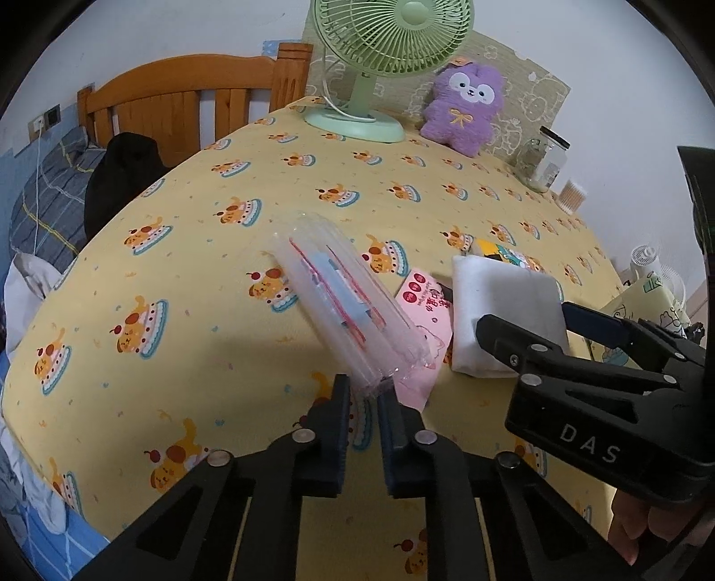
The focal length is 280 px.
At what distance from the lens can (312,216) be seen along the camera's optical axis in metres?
0.199

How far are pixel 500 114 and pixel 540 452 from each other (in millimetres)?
640

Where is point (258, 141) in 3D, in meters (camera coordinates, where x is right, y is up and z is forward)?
(-0.127, 0.211, 0.276)

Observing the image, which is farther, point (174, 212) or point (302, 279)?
point (174, 212)

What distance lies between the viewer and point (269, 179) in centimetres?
22.4

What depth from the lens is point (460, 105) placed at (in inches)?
14.70

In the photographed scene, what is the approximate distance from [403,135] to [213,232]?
37.9cm

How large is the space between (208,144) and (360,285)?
2.470ft

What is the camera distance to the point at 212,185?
203 mm

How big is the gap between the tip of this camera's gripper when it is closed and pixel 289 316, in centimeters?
5.2

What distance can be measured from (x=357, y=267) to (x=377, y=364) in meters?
0.058

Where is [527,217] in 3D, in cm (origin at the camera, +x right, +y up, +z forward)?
(24.5, 13.9, 33.3)

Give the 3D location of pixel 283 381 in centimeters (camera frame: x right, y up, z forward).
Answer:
(-3.6, -3.3, 12.3)

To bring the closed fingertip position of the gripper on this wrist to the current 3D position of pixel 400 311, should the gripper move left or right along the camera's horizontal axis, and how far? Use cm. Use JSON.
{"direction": "right", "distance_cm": 2.2}

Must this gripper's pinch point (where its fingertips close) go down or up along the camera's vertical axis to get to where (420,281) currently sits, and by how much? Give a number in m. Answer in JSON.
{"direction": "up", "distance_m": 0.055}

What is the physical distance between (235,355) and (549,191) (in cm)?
73.4

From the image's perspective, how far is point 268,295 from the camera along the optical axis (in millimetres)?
150

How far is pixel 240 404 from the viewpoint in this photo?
0.111 meters

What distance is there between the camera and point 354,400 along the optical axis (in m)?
0.127

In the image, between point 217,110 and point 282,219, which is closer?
point 282,219

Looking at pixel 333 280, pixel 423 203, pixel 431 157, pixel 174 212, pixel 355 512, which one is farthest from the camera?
pixel 431 157

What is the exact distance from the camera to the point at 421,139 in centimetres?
43.2

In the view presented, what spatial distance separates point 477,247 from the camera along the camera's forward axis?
0.195 meters

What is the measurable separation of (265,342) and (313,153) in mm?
246

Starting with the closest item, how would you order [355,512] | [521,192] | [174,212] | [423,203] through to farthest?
[355,512], [174,212], [423,203], [521,192]

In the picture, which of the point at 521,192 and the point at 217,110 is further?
the point at 217,110

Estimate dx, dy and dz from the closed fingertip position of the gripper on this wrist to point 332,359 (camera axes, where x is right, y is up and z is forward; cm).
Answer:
(-1.4, 1.1, 0.6)
